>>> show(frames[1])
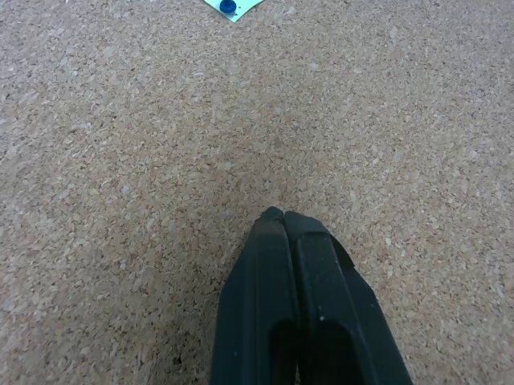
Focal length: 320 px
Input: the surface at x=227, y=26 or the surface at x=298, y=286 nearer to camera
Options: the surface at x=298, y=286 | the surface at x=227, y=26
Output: the surface at x=298, y=286
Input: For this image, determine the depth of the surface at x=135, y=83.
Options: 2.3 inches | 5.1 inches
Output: 5.1 inches
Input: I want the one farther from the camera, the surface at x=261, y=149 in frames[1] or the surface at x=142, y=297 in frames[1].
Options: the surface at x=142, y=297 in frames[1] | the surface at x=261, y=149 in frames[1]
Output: the surface at x=261, y=149 in frames[1]
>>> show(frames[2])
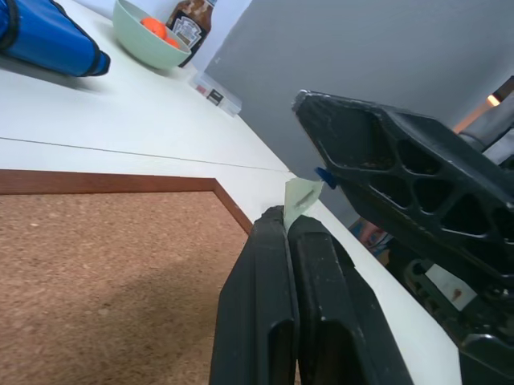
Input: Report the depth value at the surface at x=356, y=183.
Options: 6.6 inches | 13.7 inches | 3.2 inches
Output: 3.2 inches
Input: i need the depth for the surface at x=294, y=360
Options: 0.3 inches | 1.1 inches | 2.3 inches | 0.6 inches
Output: 2.3 inches
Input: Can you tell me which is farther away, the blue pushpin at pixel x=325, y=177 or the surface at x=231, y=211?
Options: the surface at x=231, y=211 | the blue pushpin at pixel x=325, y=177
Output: the surface at x=231, y=211
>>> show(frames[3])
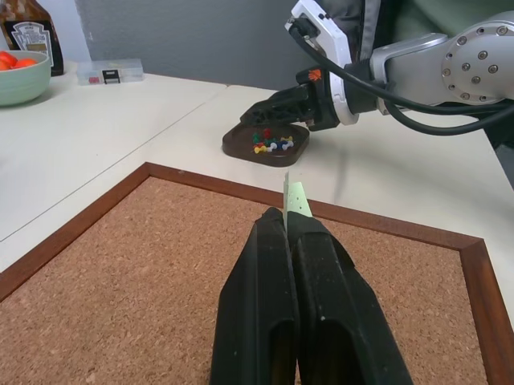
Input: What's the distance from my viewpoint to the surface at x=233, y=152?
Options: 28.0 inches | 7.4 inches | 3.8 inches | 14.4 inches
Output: 14.4 inches
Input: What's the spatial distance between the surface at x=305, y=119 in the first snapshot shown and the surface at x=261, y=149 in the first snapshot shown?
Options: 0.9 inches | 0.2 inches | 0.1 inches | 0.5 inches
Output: 0.9 inches
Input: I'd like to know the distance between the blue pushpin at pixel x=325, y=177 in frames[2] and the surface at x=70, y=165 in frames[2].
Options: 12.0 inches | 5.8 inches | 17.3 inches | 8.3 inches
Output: 8.3 inches
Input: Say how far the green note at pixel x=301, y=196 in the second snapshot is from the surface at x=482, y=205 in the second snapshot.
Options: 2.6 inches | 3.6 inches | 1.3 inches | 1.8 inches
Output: 1.8 inches
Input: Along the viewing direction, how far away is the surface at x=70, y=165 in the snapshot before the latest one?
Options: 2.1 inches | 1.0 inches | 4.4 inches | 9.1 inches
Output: 9.1 inches
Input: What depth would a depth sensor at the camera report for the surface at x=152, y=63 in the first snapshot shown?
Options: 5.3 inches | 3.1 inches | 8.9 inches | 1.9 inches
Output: 5.3 inches
